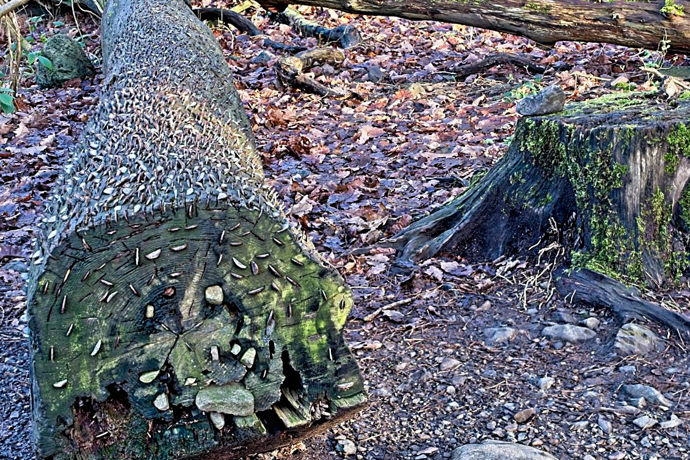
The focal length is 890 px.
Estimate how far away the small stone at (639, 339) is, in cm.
376.8
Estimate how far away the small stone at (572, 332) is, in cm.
389.6
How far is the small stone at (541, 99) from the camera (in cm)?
442.6
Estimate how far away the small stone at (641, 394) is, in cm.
345.9
